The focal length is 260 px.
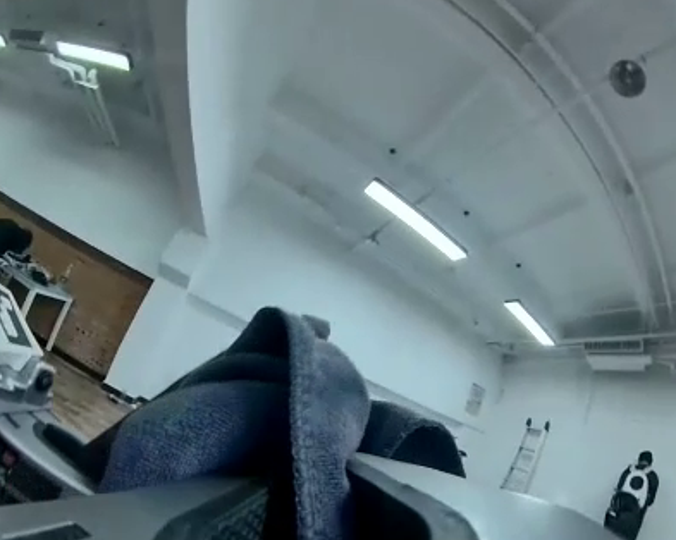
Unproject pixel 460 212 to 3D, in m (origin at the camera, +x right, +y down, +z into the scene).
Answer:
(1.384, -0.689, 2.889)

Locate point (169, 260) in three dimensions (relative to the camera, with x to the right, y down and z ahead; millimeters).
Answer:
(-1916, -172, 2685)

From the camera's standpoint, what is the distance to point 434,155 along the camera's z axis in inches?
98.11

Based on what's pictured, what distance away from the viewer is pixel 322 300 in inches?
134.58

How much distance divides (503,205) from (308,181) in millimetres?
2293

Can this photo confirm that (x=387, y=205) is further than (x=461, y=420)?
No

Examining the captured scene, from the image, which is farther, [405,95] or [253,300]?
[253,300]

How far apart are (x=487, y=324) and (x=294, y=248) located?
3448 millimetres

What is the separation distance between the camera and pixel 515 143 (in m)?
2.030

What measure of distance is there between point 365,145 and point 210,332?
2.720m

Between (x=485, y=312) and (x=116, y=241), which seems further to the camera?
(x=485, y=312)

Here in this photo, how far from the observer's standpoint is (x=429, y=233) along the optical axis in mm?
2510

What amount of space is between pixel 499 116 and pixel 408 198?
1.317 meters

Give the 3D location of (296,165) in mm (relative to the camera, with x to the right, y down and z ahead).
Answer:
(-498, -1305, 3213)

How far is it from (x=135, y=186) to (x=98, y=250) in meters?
0.931

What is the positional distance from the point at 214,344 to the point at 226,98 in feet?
8.226

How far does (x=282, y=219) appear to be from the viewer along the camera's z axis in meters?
3.452

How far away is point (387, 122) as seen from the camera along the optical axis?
240.6 cm

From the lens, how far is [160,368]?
2485 millimetres

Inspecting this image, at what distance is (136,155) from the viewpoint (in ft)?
9.612

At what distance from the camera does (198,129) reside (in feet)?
5.013
